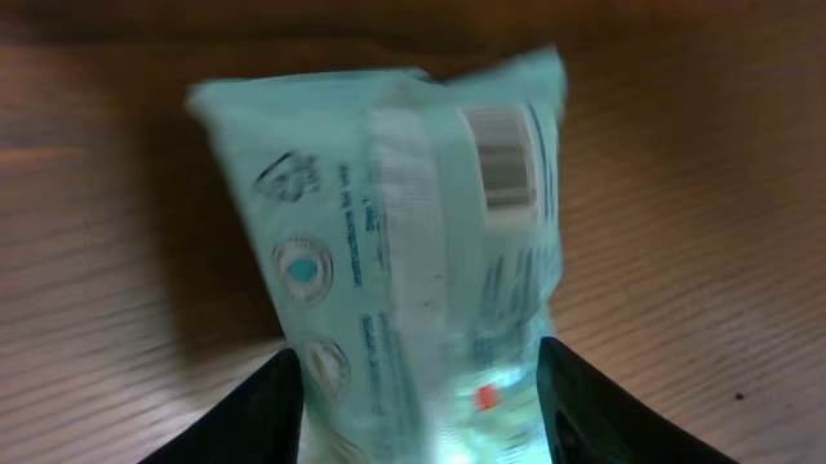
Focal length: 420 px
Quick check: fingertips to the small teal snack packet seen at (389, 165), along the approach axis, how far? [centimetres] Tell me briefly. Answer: 0.8 centimetres in the pointing direction.
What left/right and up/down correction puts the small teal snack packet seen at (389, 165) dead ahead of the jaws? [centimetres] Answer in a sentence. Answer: Shift it 0.4 centimetres left and 4.8 centimetres up.
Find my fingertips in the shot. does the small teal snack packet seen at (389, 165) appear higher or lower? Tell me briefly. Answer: The small teal snack packet seen at (389, 165) is higher in the shot.
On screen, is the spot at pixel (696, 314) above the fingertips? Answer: Yes.
